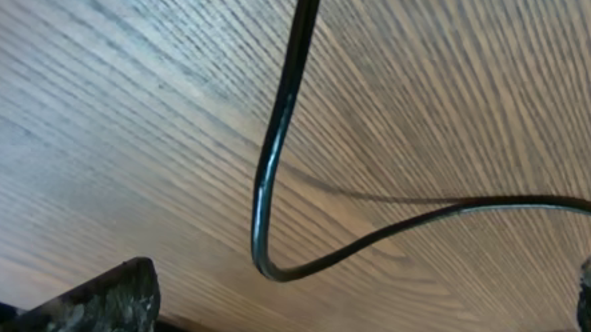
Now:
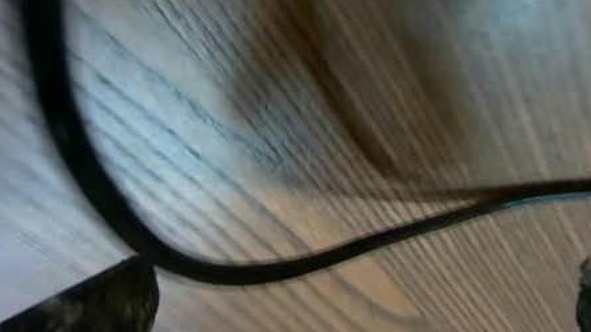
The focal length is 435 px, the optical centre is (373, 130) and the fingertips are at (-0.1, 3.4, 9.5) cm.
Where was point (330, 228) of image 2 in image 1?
[352, 215]
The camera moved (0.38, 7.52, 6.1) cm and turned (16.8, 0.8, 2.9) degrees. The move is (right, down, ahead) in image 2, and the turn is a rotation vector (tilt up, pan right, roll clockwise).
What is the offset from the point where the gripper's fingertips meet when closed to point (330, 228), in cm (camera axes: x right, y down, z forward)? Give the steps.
Match in image 1: (352, 215)
Lens distortion: small
Without the rotation = (352, 215) rotated by (-16.8, -0.8, -2.9) degrees = (352, 361)
Shift in y = 361 - 228 = 133 px
Pixels from centre = 361 - 130 = 231 px
Depth = (focal length · move down - pixels from centre · move ahead) / shift = (435 · 7.52 - 231 · 6.1) / 133 = (3271.2 - 1409.1) / 133 = 1862.1 / 133 = 14.0 cm
Right of the camera = (x - centre x) · depth / focal length = (330 - 373) · 14.0 / 435 = -1.4 cm
Down from the camera = (y - centre y) · depth / focal length = (228 - 130) · 14.0 / 435 = 3.2 cm
From the fingertips = (right, down, depth) - fingertips = (-1.4, 3.2, 14.0) - (-0.1, 3.4, 9.5) = (-1.3, -0.2, 4.5) cm
If I closed now, would that point be between the fingertips? no
